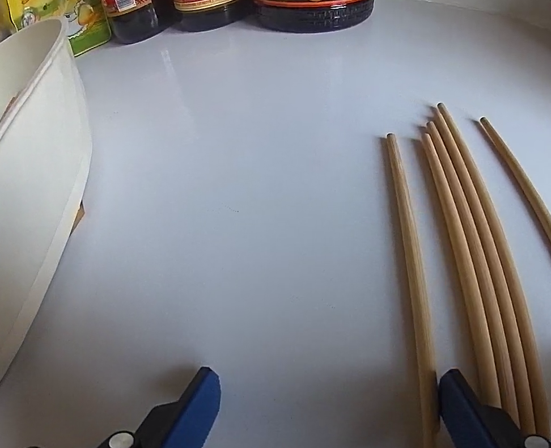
Q: Does pixel [290, 355] appear deeper in the image than the white counter @ [246, 220]? (yes/no)
A: no
Q: For this image, determine the depth of pixel [132, 213].
A: roughly 16.6cm
Q: Report the depth value at pixel [58, 358].
A: roughly 13.0cm
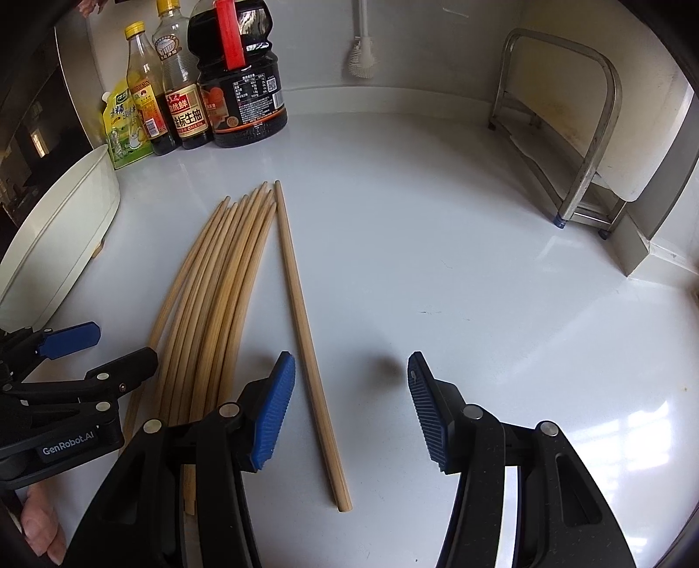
Q: Does pixel [369, 330] appear deeper in the image than pixel [522, 178]? (yes/no)
A: no
Q: For this image, determine the depth of pixel [433, 494].
A: roughly 9.4cm
Q: Report the depth value at pixel [423, 90].
A: roughly 27.5cm
